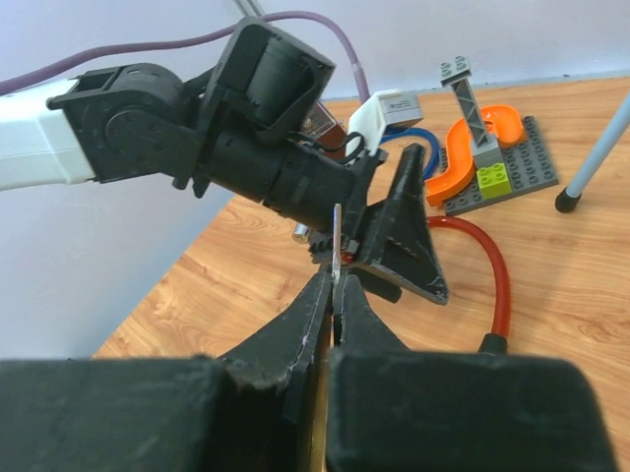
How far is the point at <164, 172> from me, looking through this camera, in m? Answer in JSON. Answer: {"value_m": 0.289}
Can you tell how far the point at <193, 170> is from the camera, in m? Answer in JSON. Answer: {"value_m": 0.296}
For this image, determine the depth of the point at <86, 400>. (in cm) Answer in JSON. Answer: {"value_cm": 3.3}
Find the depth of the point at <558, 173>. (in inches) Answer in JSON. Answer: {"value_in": 17.7}
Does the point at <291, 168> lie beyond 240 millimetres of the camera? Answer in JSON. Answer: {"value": true}
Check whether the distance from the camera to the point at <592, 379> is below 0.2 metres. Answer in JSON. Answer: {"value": false}
